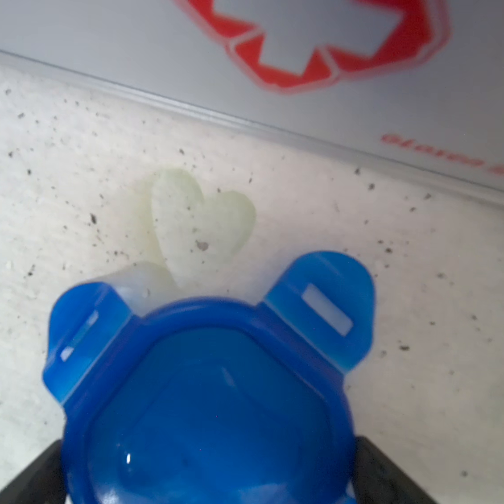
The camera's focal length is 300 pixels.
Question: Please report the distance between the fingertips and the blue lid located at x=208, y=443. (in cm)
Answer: approx 1.1 cm

